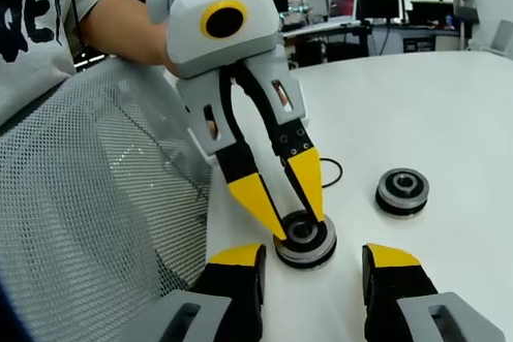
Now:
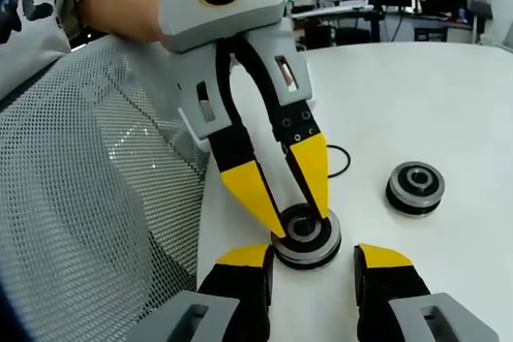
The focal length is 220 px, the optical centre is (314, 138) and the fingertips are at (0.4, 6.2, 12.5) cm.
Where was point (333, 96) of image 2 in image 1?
[325, 110]
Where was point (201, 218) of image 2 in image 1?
[206, 230]
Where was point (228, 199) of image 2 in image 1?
[233, 208]
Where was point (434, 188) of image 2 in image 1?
[419, 190]
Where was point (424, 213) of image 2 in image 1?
[412, 214]
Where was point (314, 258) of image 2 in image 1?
[312, 257]
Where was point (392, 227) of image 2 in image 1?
[383, 228]
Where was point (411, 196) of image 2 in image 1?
[398, 199]
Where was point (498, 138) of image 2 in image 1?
[483, 141]
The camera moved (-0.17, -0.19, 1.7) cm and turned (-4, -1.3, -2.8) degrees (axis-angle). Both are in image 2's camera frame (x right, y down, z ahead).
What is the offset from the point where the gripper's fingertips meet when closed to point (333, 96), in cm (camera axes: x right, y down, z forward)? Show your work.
Match in image 1: (325, 110)
Lens distortion: small
With the camera's turn undone = (325, 110) rotated by (4, 1.3, 2.8) degrees = (332, 95)
Disparity in x = 332 - 333 = -1 px, too small to triangulate
Estimated depth ≈ 30.6 cm
Right of the camera = (x - centre x) · depth / focal length = (333 - 314) · 30.6 / 220 = 2.6 cm
Down from the camera = (y - centre y) · depth / focal length = (96 - 138) · 30.6 / 220 = -5.8 cm
From the fingertips = (right, down, depth) - fingertips = (2.6, -5.8, 30.6) - (0.4, 6.2, 12.5) = (2.2, -12.0, 18.1) cm
Is that point where the fingertips would close? no
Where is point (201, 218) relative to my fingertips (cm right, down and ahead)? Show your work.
Match in image 1: (206, 230)
Lens distortion: too large to triangulate
Estimated depth ≈ 15.0 cm
Right of the camera ≈ -9.0 cm
Down from the camera ≈ 6.4 cm
From the fingertips = (right, down, depth) - fingertips = (-9.0, 6.4, 15.0) - (0.4, 6.2, 12.5) = (-9.4, 0.2, 2.5) cm
Is that point where the fingertips would close? no
